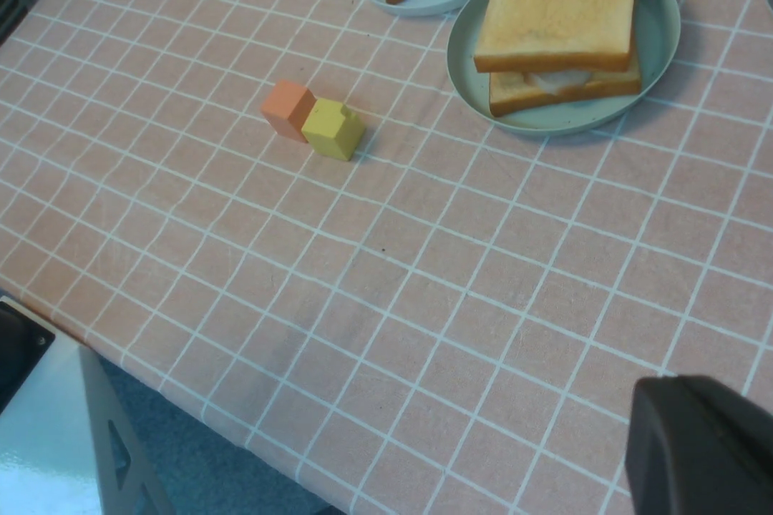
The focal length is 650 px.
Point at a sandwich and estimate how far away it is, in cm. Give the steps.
Location: (555, 51)
Edge pixels: (474, 60), (634, 44)
Apparent span = sqrt((634 - 474)^2 + (60 - 44)^2) = 161 px
True span ≈ 11.9 cm
Distance = focal length * true span / apparent span = 650 * 11.9 / 161 = 48.0 cm
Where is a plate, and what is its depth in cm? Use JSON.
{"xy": [564, 119], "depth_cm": 51.7}
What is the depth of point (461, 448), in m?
0.433
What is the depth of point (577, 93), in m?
0.510
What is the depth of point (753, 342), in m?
0.411
